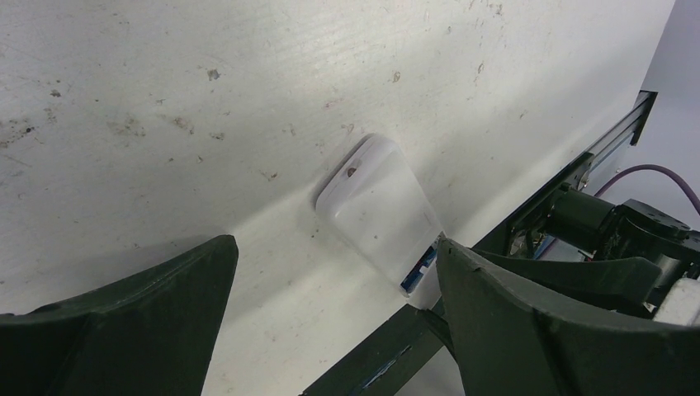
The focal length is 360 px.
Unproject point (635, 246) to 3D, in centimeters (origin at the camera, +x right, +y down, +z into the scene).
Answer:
(27.9, 4.3, 34.3)

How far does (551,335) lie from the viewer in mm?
65

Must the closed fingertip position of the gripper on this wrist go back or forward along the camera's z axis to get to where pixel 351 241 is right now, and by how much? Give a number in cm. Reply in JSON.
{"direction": "forward", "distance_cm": 4.0}

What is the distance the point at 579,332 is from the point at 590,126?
0.457 m

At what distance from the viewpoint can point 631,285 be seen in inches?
6.29

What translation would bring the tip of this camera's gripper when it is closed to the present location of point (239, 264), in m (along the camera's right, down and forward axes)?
(-0.046, 0.012, 0.018)

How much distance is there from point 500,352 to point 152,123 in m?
0.124

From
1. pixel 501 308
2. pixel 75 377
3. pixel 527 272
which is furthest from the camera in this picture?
pixel 527 272

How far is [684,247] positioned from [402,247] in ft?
0.933

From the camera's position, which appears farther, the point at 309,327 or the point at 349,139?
the point at 309,327

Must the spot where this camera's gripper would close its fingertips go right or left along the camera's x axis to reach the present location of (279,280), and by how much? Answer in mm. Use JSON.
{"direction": "left", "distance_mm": 31}

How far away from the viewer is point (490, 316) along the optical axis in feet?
0.305

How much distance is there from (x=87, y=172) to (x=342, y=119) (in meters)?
0.103

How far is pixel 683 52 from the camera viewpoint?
1.656 ft

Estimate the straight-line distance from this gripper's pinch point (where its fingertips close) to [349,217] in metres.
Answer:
0.031

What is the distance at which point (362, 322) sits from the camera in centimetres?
26.7

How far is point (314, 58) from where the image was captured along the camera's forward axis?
14.7cm

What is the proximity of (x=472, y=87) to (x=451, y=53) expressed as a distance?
0.037 m

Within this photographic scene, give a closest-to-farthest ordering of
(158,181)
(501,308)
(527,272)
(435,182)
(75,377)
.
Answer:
(75,377), (501,308), (158,181), (527,272), (435,182)

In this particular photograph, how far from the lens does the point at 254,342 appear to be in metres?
0.198

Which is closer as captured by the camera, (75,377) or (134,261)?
(75,377)

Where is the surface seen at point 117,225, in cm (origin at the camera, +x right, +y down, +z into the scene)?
(-8.1, 0.8, 12.5)

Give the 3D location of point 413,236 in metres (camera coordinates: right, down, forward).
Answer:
(0.042, 0.021, 0.226)

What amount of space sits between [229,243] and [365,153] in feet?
0.254

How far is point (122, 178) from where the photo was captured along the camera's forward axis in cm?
11.9

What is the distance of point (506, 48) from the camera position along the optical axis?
0.236 metres

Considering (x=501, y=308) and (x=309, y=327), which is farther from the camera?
(x=309, y=327)
